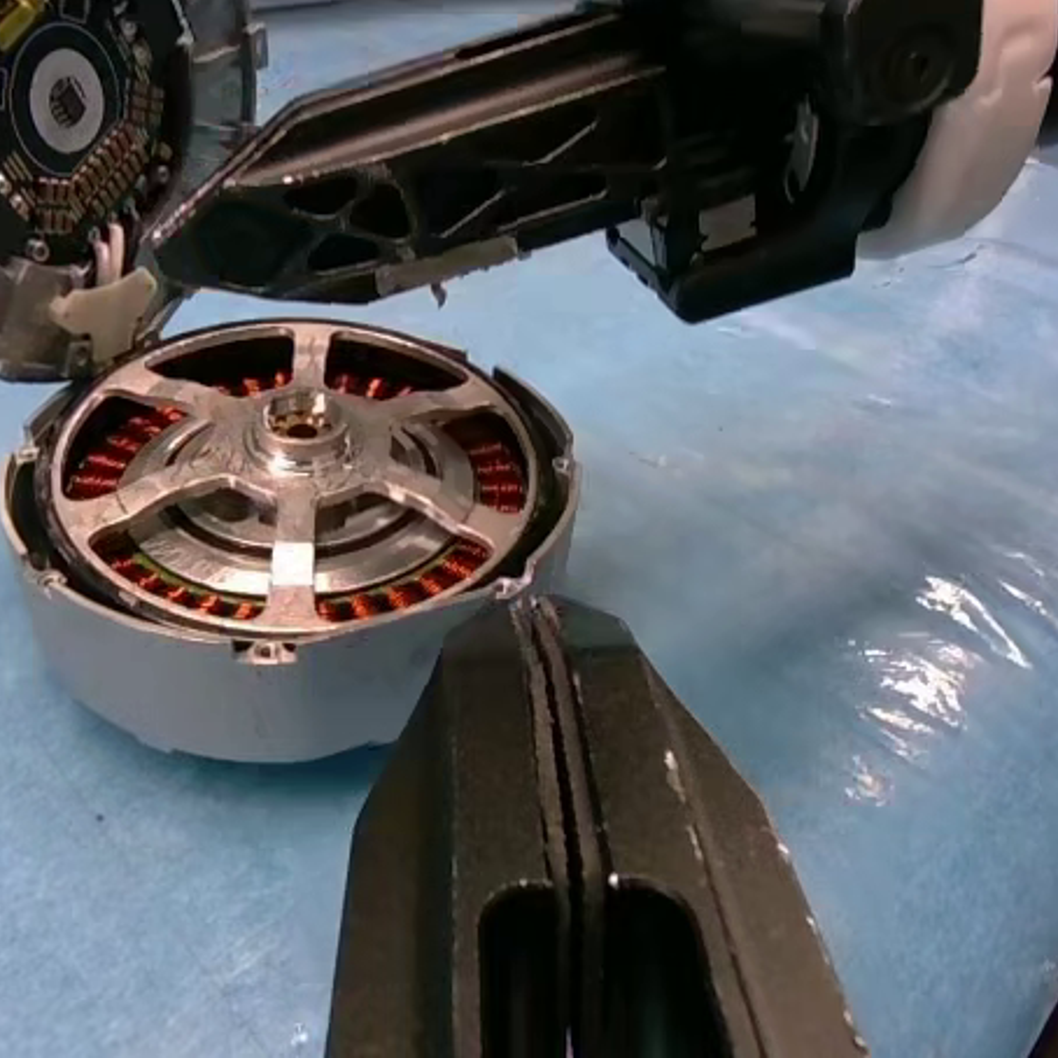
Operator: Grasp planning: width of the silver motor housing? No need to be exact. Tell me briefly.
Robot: It measures about 0.09m.
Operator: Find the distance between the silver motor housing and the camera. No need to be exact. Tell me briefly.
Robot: About 0.13m from the camera.
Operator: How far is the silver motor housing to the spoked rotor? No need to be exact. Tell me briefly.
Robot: roughly 0.04m
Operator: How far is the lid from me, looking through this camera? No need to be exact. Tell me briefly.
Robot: Maybe 0.14m.
